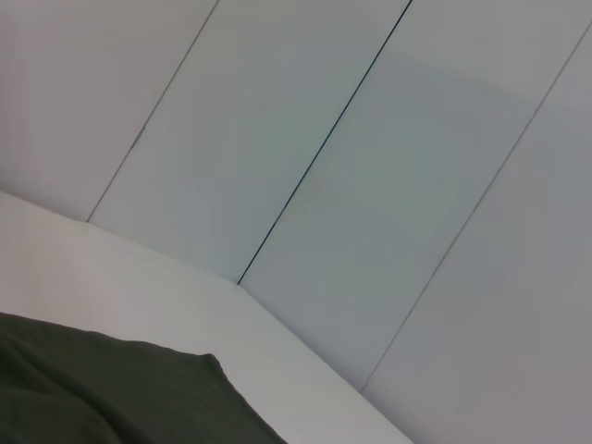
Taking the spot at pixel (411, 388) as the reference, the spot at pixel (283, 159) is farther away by 24.2 centimetres.
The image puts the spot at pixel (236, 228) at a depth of 118.9 centimetres.
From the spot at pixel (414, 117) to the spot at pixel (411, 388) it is 52.8 centimetres.
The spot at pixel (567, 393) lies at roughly 81.3 centimetres from the camera.
